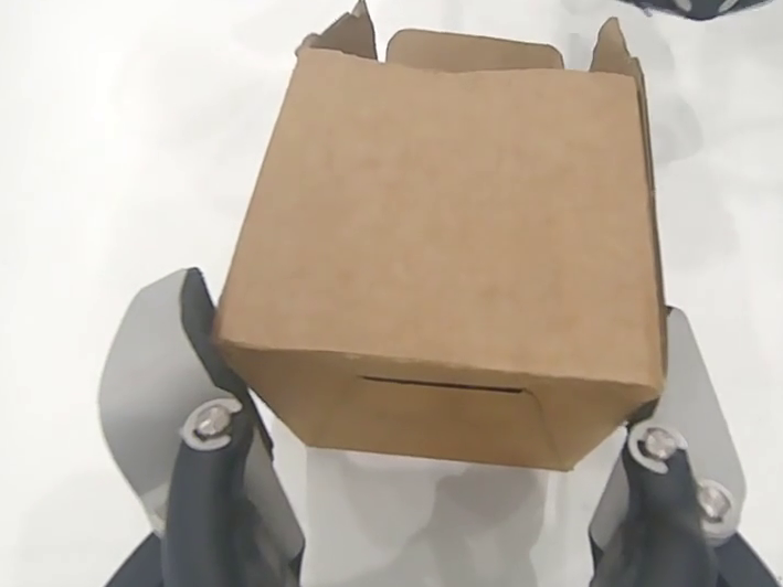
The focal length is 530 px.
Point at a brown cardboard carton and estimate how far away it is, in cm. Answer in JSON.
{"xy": [444, 279], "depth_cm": 9.4}
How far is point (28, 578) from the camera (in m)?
0.142
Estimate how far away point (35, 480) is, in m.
0.155
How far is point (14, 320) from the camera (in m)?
0.181
